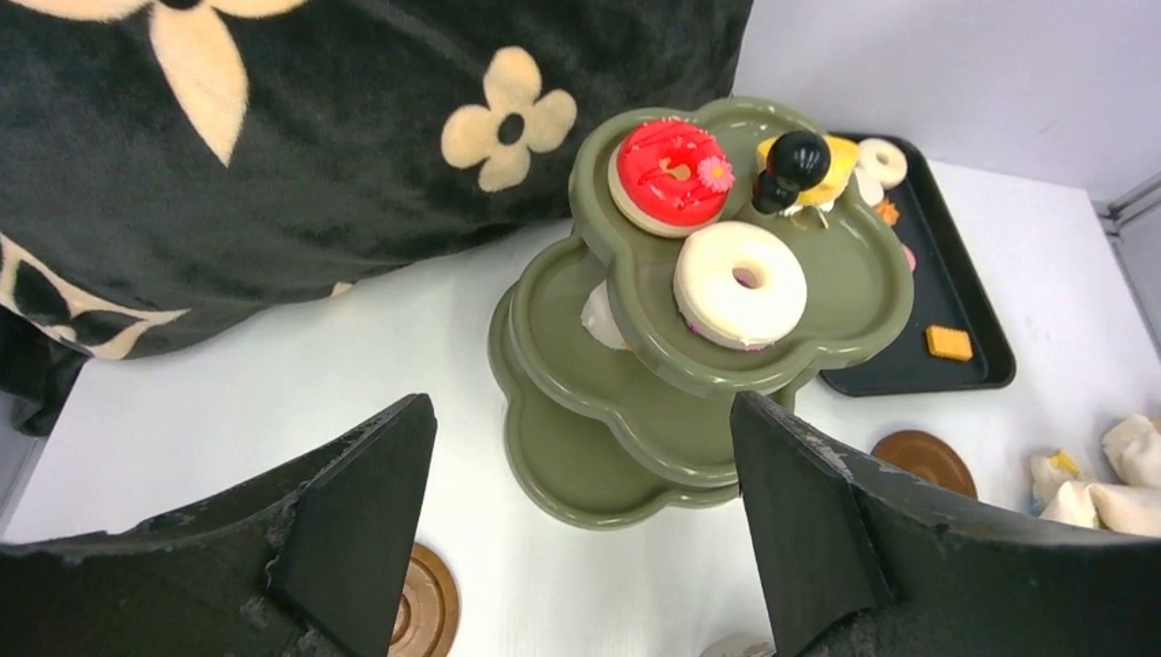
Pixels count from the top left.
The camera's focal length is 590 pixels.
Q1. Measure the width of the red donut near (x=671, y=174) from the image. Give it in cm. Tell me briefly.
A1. I'd say 6.4 cm.

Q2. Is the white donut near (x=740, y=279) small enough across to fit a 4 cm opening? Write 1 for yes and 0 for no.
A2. 0

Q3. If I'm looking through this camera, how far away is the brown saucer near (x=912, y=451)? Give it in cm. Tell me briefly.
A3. 56.9 cm.

